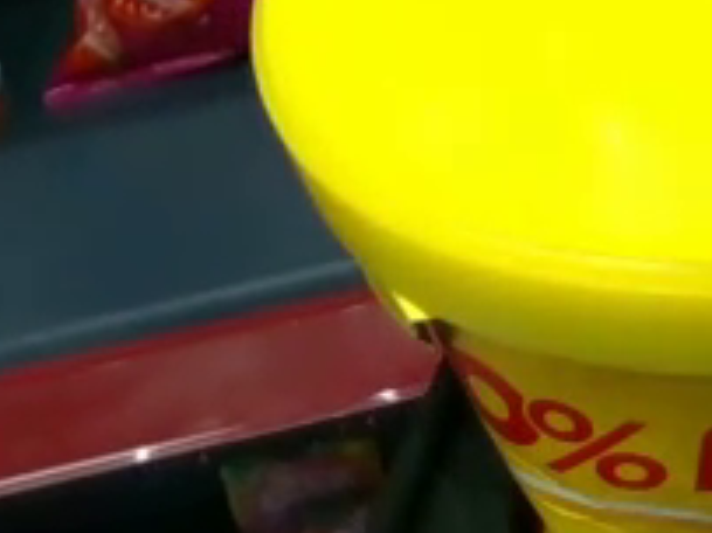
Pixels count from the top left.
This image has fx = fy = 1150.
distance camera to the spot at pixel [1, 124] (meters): 0.539
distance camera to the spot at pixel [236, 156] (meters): 0.462
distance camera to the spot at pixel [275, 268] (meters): 0.388
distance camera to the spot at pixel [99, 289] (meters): 0.407
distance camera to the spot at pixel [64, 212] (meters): 0.462
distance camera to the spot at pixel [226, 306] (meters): 0.384
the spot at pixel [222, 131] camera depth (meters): 0.485
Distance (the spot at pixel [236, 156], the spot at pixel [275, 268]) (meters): 0.087
